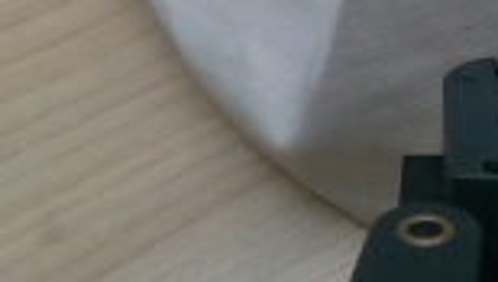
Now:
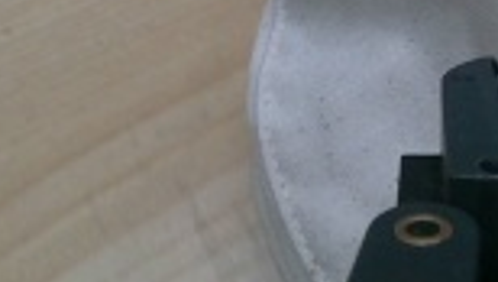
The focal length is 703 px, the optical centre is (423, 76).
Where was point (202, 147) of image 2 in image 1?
out of view
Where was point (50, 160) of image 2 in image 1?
out of view
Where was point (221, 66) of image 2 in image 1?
out of view
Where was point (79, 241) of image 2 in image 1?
out of view
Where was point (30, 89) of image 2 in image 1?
out of view
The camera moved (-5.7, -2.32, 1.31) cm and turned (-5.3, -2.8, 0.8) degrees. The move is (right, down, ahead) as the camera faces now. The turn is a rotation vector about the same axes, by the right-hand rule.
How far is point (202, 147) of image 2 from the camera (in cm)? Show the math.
Match in image 1: out of view, so can't triangulate
Depth by eye: about 15.7 cm
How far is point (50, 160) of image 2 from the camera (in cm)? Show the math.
Match in image 1: out of view, so can't triangulate
Depth by eye: about 15.6 cm
